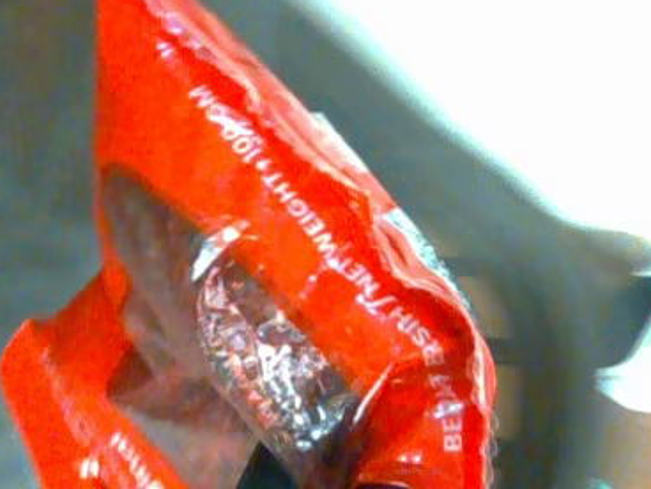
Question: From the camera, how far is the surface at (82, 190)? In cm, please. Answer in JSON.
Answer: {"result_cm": 34.7}

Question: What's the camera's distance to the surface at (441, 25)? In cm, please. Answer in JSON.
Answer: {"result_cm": 45.2}

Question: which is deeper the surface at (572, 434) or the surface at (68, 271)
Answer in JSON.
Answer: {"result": "surface at (572, 434)"}

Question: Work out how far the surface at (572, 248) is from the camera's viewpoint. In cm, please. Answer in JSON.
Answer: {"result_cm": 55.9}

